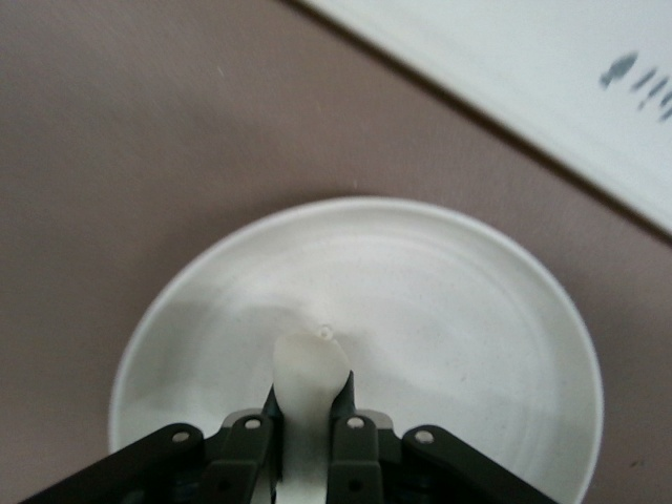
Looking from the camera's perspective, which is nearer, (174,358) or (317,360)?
(317,360)

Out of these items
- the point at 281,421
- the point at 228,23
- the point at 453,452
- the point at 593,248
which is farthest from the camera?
the point at 593,248

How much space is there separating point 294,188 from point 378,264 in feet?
0.15

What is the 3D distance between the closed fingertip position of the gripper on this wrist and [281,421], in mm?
37

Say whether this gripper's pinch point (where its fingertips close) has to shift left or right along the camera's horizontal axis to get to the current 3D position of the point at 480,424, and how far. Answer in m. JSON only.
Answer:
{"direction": "right", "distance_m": 0.073}

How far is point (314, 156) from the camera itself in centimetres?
16.1

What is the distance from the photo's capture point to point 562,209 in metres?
0.17

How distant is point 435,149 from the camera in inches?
6.41

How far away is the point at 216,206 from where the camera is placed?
16.4 cm

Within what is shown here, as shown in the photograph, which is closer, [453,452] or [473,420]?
[453,452]

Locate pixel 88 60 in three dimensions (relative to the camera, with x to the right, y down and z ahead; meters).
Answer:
(-0.093, -0.073, 0.150)

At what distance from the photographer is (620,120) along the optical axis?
15.8cm

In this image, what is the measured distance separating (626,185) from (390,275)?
104mm

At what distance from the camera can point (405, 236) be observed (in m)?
0.16

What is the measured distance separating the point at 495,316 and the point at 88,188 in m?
0.17

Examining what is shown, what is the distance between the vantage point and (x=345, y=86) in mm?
156

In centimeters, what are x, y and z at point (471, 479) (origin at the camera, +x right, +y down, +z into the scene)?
(3.1, 5.2, 9.4)

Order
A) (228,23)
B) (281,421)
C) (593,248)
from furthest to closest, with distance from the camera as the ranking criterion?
(593,248), (228,23), (281,421)

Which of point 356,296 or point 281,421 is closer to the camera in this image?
point 281,421

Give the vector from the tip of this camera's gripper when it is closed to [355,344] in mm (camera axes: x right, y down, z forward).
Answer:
(17, -25, 7)

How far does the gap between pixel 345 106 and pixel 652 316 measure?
164 mm

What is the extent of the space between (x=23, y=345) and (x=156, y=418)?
2.63 inches

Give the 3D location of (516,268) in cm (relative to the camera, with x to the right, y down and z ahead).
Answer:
(7.0, 0.5, 16.2)

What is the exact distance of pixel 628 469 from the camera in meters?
0.20

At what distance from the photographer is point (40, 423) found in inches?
7.06

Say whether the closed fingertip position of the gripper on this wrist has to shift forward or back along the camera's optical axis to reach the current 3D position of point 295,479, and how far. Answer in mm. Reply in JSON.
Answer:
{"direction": "back", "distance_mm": 36}

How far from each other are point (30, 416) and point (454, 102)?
0.23 m
